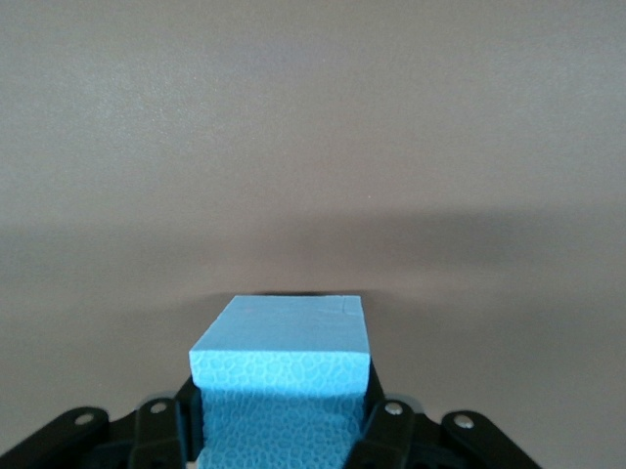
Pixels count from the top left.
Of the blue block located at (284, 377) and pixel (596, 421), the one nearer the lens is the blue block located at (284, 377).
